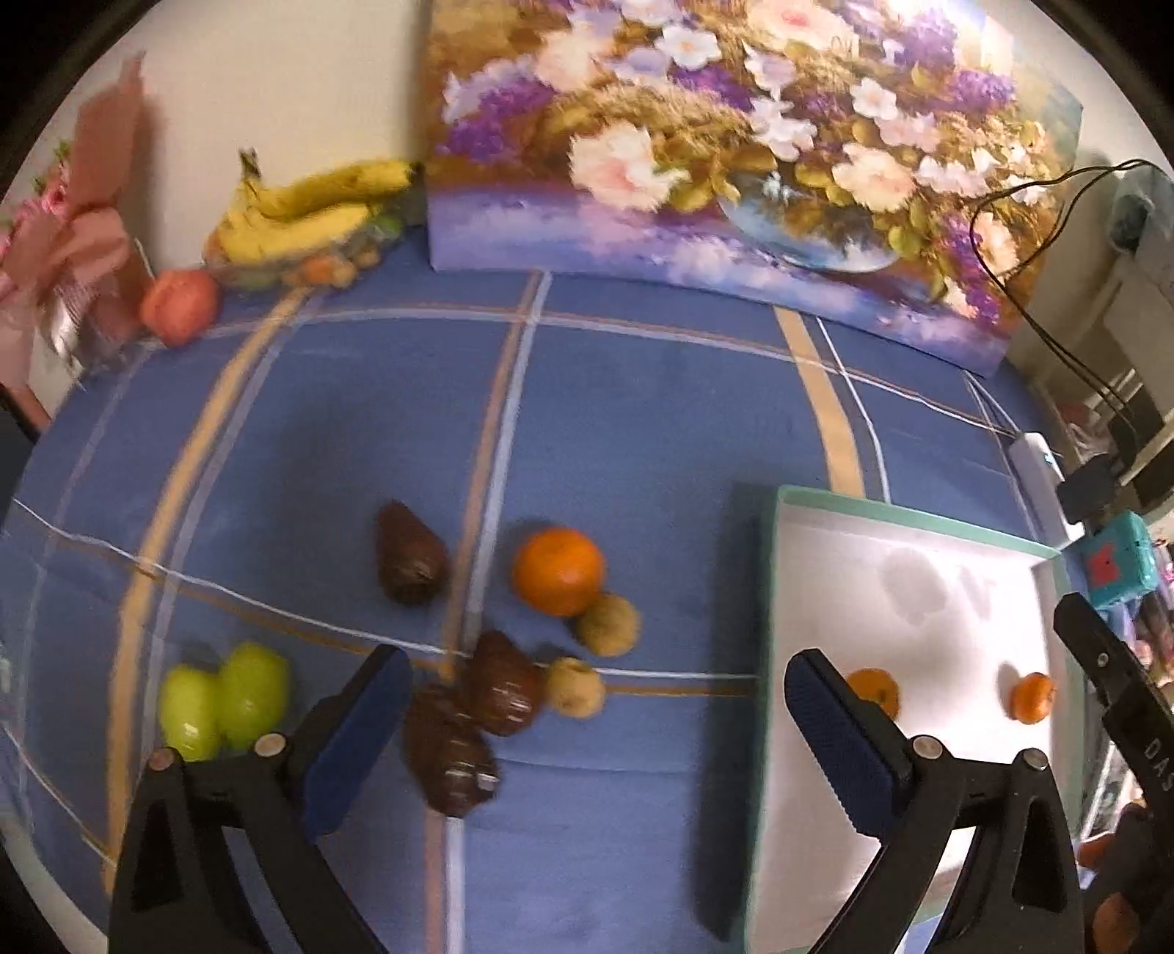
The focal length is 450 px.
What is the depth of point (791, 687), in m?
0.096
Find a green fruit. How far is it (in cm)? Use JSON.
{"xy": [254, 677], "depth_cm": 14.6}
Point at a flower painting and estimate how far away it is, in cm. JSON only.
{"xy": [813, 157], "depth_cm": 23.0}
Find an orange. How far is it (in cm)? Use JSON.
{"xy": [560, 568], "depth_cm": 18.4}
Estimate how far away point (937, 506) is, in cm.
25.1
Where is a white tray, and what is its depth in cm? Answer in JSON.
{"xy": [935, 601], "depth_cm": 21.8}
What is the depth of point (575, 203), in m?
0.283
